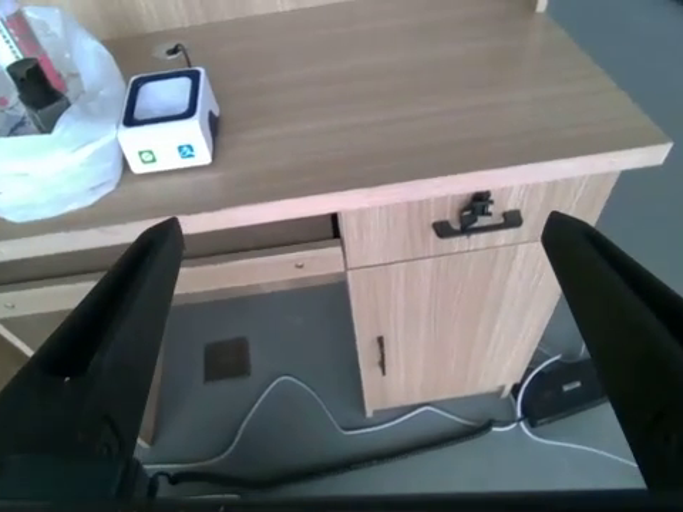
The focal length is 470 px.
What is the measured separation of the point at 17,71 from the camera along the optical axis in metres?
0.468

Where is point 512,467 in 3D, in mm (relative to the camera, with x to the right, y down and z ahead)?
(380, 468, 1031)

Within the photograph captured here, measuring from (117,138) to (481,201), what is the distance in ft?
1.383

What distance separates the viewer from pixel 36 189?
47.7 centimetres

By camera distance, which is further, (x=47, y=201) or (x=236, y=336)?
(x=236, y=336)

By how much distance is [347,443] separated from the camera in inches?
40.47

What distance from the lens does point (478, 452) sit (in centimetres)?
105.1

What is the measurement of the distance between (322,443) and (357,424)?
0.089 meters

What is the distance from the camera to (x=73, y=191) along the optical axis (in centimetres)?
49.7

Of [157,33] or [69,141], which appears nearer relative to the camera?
[69,141]

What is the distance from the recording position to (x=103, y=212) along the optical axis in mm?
506

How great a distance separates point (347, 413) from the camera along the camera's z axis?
41.64 inches

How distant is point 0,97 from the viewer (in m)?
0.595

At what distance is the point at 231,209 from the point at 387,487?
2.594ft

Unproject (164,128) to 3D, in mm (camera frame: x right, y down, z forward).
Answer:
(-196, -142, 503)

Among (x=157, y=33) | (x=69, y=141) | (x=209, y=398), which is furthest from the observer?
(x=209, y=398)

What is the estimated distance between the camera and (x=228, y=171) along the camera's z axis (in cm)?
55.0

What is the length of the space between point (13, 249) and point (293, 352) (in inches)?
29.25

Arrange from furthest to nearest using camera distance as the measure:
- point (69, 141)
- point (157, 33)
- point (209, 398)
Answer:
point (209, 398) → point (157, 33) → point (69, 141)

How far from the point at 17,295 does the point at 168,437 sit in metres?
0.590

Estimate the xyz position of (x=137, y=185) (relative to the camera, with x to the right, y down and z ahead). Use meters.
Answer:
(-0.240, -0.083, 0.535)

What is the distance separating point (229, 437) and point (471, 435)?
0.554 m

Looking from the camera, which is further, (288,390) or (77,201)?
(288,390)
